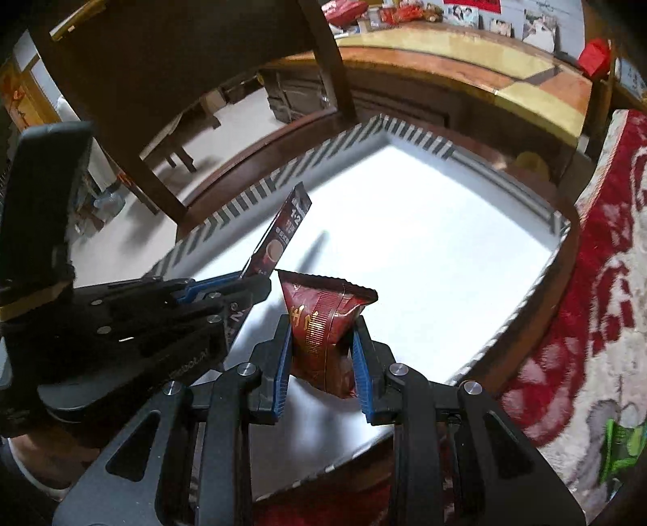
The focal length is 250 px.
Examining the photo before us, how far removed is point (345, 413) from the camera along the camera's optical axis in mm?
135

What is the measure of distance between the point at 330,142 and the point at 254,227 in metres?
0.116

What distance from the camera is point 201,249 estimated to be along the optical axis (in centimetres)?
23.2

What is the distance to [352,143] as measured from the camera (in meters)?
0.244

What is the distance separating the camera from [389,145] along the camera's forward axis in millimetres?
257

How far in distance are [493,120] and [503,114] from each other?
33mm

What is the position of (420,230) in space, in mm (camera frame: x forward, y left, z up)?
(189, -80, 28)

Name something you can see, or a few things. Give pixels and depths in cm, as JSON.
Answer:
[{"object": "red snack packet", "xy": [324, 316], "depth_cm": 10.5}, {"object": "striped box", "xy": [259, 190], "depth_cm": 22.8}]

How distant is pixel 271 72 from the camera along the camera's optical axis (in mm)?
929

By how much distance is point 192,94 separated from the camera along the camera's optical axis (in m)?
0.234

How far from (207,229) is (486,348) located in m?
0.241

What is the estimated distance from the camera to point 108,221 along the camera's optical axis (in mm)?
1459

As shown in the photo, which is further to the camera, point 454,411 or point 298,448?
point 298,448

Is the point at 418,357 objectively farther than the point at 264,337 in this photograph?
No

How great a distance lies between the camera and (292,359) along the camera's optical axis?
4.32 inches

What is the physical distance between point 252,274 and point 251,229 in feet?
0.312

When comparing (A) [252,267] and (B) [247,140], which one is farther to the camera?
(B) [247,140]

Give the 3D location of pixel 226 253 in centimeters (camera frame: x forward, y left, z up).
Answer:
(23.7, 9.4, 1.1)
